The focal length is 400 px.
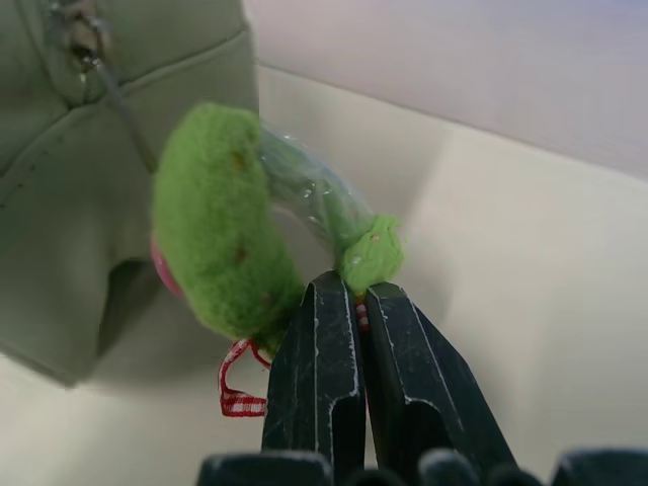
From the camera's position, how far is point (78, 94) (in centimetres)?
9.9

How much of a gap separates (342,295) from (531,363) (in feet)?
0.323

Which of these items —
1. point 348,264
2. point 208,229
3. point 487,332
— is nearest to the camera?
point 208,229

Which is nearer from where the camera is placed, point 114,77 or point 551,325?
point 114,77

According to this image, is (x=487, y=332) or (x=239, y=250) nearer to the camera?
(x=239, y=250)

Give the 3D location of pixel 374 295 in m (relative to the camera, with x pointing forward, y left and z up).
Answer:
(0.082, -0.011, -0.011)

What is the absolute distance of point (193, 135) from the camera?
0.237 ft

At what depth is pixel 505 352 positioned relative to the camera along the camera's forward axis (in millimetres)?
144

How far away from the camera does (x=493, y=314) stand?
0.153 metres

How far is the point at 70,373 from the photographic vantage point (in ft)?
0.459

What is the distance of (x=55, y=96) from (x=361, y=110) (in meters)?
0.171

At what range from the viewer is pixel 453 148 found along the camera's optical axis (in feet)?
0.709

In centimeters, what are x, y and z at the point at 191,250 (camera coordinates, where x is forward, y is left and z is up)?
(7.1, 2.3, -0.1)

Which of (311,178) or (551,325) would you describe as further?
(551,325)

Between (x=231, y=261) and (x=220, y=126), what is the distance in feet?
0.081

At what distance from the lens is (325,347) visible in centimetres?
6.6

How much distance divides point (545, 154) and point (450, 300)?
10.9cm

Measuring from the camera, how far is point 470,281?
0.162 metres

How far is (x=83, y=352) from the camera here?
14.0 cm

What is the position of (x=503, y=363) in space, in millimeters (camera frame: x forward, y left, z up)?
(141, -64, -43)

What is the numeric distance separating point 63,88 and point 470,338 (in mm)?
147

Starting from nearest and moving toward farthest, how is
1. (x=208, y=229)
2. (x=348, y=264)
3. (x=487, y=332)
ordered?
(x=208, y=229), (x=348, y=264), (x=487, y=332)

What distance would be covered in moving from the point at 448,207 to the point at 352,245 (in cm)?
11.1
